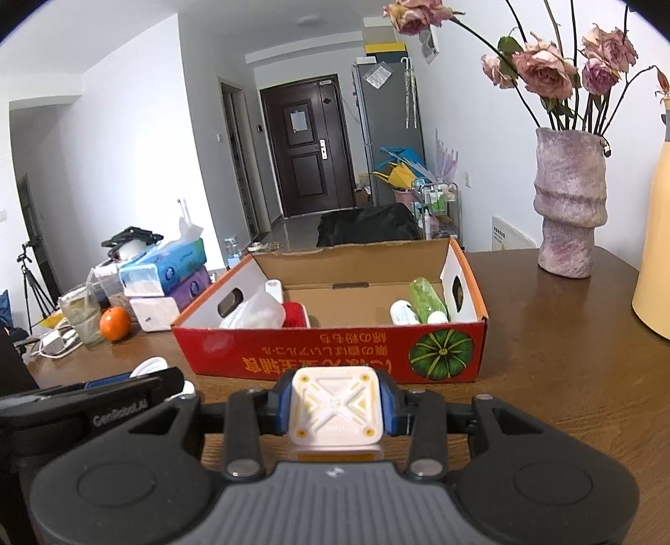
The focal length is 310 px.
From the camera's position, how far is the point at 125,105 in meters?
2.036

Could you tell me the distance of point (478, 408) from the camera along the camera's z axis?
0.081 m

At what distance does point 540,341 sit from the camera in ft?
1.009

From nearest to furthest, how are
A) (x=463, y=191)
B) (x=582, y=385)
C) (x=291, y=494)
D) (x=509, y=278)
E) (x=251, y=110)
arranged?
(x=291, y=494) → (x=582, y=385) → (x=509, y=278) → (x=463, y=191) → (x=251, y=110)

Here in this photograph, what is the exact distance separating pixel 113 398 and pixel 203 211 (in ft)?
9.423

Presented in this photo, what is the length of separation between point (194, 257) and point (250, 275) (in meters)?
0.115

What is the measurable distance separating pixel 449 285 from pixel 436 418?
35.5 centimetres

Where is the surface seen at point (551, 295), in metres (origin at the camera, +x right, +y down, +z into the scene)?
(0.321, -0.011, 0.386)

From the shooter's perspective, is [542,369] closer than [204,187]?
Yes

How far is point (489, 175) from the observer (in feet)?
4.284

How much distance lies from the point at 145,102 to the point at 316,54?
2761 millimetres

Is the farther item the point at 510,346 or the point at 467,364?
the point at 510,346

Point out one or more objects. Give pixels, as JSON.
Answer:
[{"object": "yellow container", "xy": [653, 252]}]

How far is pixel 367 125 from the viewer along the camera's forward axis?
2.620m

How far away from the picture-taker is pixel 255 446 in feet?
0.211

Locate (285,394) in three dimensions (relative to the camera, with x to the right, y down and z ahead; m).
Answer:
(-0.019, 0.033, 0.109)

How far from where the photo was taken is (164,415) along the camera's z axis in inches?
2.99

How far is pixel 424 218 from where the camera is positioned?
1.935 meters
